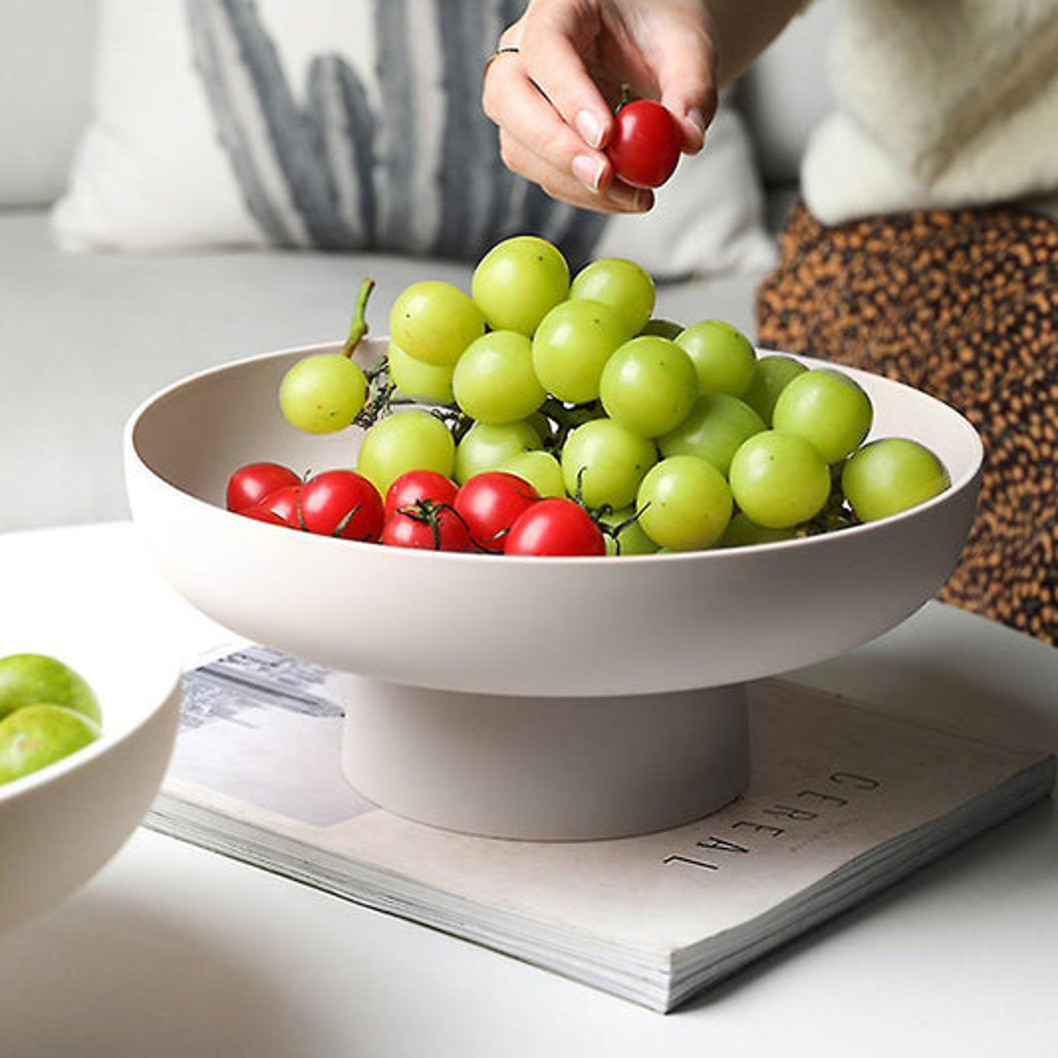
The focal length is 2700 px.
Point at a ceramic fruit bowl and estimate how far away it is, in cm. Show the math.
Position in the image: (530, 632)
Edges: (167, 578), (924, 602)
Size in the image = sqrt((924 - 167)^2 + (602 - 578)^2) = 757 px
True size: about 21.6 cm
Depth = focal length * true size / size in the image = 2700 * 21.6 / 757 = 77.0 cm
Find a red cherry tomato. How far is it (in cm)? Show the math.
Position in the image: (554, 530)
Edges: (511, 530), (600, 530)
Size in the image = 600 - 511 = 89 px
True size: about 2.5 cm
Depth = focal length * true size / size in the image = 2700 * 2.5 / 89 = 75.8 cm
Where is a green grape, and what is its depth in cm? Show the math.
Position in the image: (892, 477)
Edges: (842, 491), (943, 465)
Size in the image = sqrt((943 - 842)^2 + (491 - 465)^2) = 104 px
True size: about 3.2 cm
Depth = focal length * true size / size in the image = 2700 * 3.2 / 104 = 83.1 cm
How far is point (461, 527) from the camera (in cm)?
78.1
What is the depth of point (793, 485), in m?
0.780
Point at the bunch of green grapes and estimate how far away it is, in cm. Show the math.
Position in the image: (620, 409)
Edges: (304, 368), (947, 481)
Size in the image = sqrt((947 - 304)^2 + (481 - 368)^2) = 653 px
True size: about 19.8 cm
Depth = focal length * true size / size in the image = 2700 * 19.8 / 653 = 81.9 cm
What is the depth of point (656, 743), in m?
0.806
